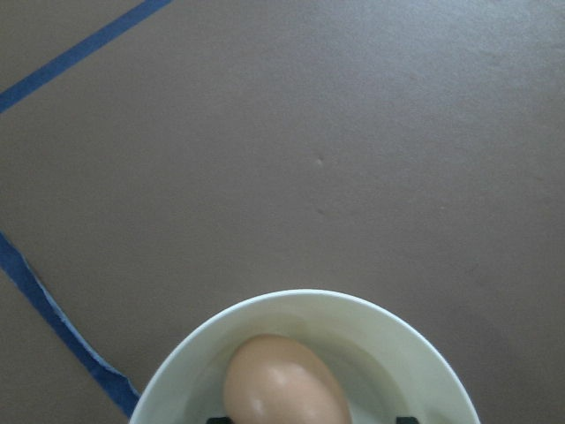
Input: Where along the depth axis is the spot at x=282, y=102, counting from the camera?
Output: 23.0 cm
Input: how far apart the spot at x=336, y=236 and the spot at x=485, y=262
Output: 7.8 cm
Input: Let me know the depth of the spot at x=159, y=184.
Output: 20.8 cm
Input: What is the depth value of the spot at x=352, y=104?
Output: 23.4 cm
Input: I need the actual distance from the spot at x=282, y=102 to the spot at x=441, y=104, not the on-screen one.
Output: 9.4 cm
